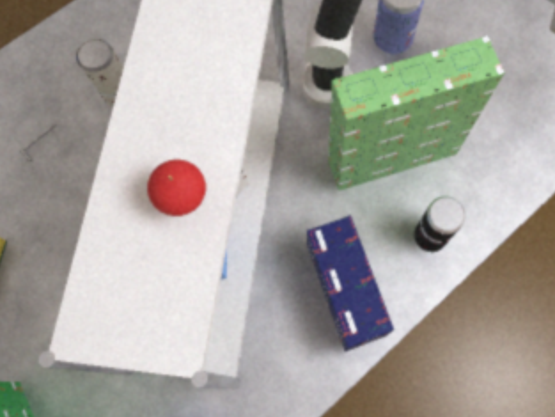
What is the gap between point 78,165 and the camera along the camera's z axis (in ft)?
3.493

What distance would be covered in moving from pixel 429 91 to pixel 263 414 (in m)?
0.508

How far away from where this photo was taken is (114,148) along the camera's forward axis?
0.744 meters

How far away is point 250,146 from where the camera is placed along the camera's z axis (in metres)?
1.040

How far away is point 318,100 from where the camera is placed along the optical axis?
3.405 ft

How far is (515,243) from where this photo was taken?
174.0cm

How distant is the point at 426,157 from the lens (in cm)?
99.5

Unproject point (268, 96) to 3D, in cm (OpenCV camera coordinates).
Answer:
(-1.4, -18.2, 106.2)

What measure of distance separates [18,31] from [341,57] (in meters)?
1.421

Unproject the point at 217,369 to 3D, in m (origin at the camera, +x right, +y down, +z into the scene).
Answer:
(-0.082, 0.225, 0.954)

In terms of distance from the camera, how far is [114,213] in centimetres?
72.4

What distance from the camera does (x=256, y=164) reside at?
3.386 feet
